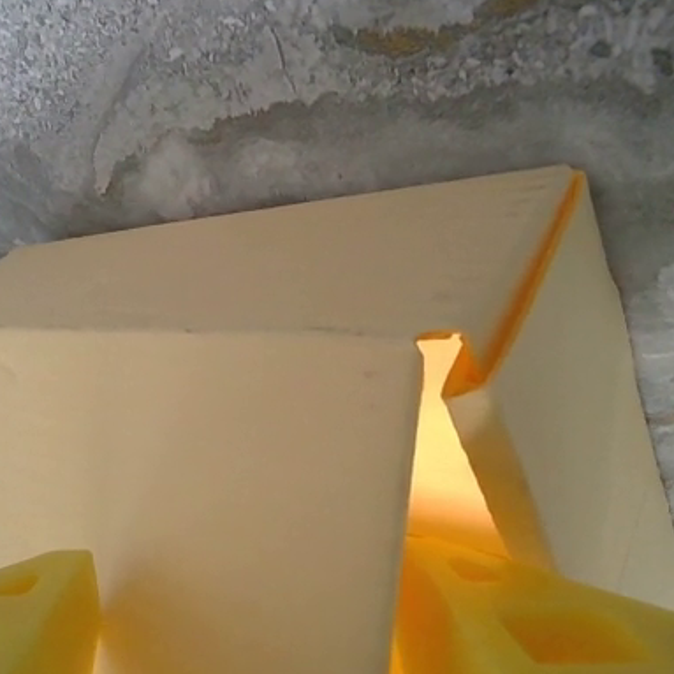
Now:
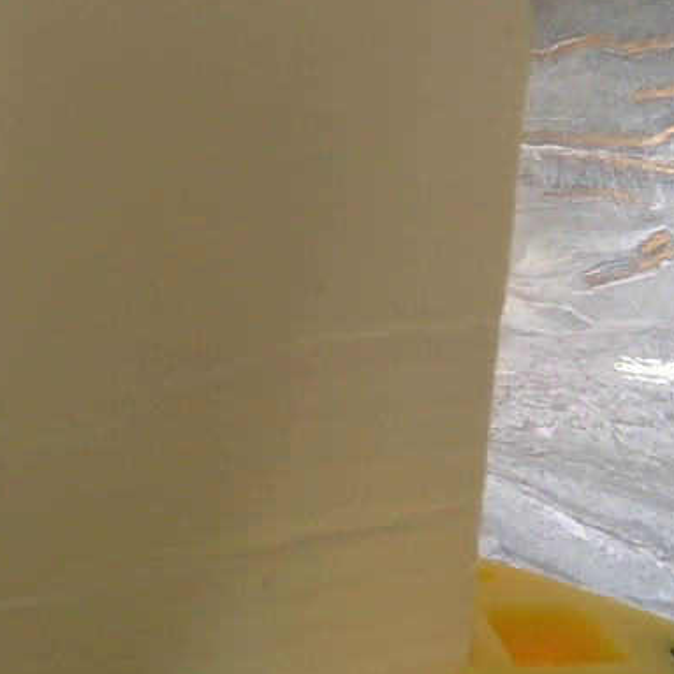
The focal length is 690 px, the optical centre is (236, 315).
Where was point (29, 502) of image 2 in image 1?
out of view
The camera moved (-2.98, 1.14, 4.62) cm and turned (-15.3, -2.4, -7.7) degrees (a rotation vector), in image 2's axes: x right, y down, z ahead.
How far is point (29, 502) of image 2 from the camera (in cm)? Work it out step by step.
Same point in image 1: out of view, so can't triangulate
Estimated depth ≈ 5.2 cm
